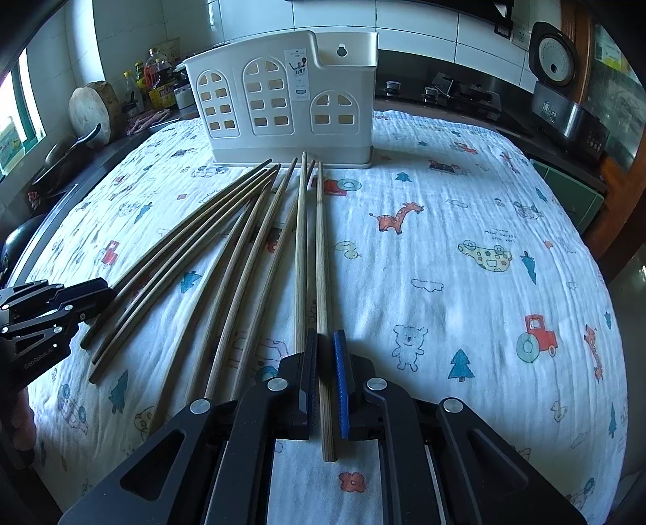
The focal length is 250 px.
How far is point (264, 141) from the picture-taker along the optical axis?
22.5 cm

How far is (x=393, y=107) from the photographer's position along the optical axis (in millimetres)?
423

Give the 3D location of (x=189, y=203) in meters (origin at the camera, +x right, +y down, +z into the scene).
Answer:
(-0.131, -0.071, 0.214)

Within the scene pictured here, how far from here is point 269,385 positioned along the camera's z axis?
0.254ft

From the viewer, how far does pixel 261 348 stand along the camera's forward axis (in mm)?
128

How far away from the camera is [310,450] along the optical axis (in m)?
0.096

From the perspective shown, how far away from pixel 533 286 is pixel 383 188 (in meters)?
0.154

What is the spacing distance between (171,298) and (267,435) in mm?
132

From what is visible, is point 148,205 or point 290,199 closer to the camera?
point 290,199

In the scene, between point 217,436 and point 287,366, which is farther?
point 287,366

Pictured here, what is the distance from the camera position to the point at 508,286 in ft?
0.464

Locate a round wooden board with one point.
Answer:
(95,110)

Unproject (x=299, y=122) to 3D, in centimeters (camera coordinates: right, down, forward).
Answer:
(-2.1, -14.3, 20.3)

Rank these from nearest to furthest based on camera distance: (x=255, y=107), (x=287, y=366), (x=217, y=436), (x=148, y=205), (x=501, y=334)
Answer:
1. (x=217, y=436)
2. (x=287, y=366)
3. (x=501, y=334)
4. (x=255, y=107)
5. (x=148, y=205)

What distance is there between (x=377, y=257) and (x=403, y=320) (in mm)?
46

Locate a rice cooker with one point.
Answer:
(559, 87)

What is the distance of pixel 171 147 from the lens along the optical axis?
0.338 meters

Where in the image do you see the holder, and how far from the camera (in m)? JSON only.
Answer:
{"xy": [283, 96], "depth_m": 0.181}

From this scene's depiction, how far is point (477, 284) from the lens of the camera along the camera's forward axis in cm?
14.5

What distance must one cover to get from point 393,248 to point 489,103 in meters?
0.796
